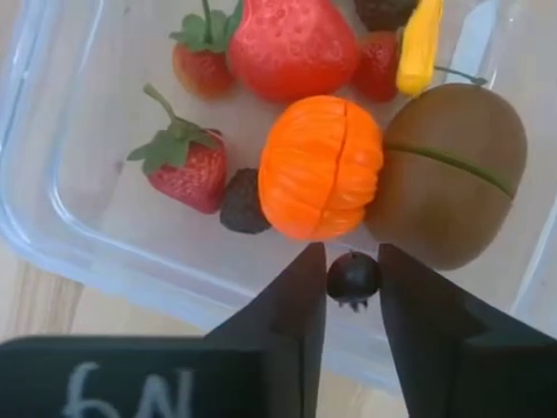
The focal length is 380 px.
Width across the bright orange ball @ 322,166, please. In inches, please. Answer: 1.6 inches
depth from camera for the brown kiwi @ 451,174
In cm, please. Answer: 12.2 centimeters
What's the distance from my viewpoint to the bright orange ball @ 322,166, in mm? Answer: 123 millimeters
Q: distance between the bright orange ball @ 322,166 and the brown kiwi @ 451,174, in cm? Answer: 4.3 centimeters
